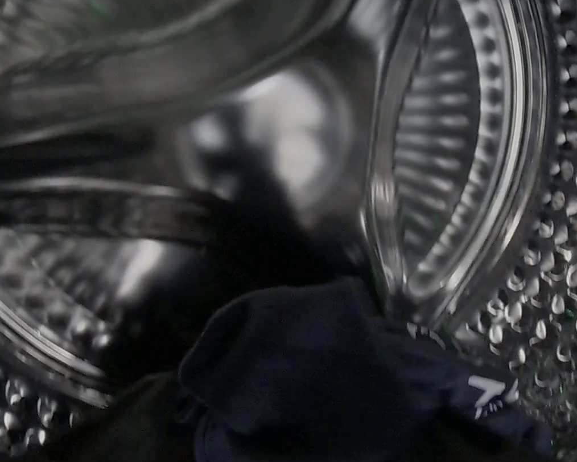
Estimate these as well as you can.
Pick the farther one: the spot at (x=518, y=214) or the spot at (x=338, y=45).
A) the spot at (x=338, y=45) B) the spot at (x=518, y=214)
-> B
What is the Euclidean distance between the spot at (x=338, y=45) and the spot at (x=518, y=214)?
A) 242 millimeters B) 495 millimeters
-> A
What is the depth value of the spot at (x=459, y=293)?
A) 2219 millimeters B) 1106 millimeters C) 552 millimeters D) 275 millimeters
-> D
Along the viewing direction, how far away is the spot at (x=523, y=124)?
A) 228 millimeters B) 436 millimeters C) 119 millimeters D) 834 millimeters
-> A
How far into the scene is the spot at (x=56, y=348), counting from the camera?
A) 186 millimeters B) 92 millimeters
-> A
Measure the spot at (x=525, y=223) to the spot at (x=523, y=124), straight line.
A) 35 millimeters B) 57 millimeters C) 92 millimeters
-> C
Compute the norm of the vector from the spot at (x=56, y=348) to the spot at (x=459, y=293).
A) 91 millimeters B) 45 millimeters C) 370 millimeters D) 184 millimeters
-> C
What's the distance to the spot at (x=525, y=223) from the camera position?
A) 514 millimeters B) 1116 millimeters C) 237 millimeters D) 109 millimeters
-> C
